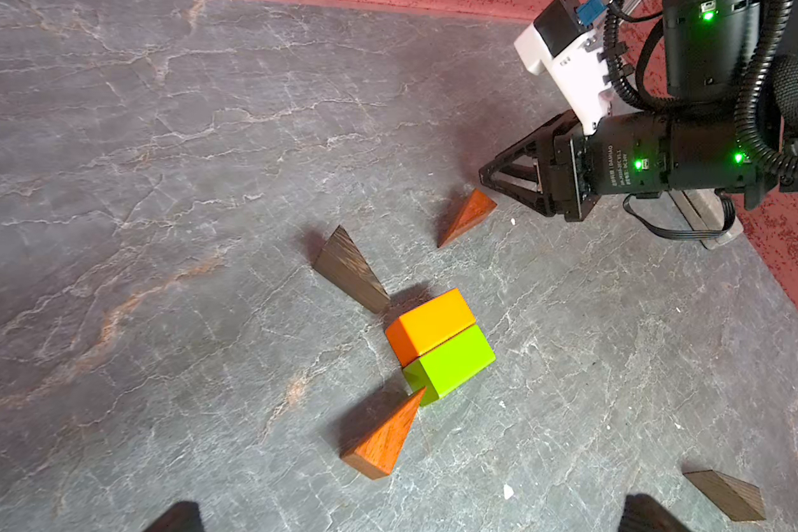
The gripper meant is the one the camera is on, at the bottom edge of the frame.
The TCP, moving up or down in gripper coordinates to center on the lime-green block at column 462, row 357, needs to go 10 cm down.
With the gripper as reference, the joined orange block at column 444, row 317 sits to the right.
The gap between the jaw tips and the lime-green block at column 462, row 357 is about 22 cm.
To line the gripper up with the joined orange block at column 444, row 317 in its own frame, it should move 2 cm right and 8 cm down.
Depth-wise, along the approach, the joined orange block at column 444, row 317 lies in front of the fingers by 21 cm.
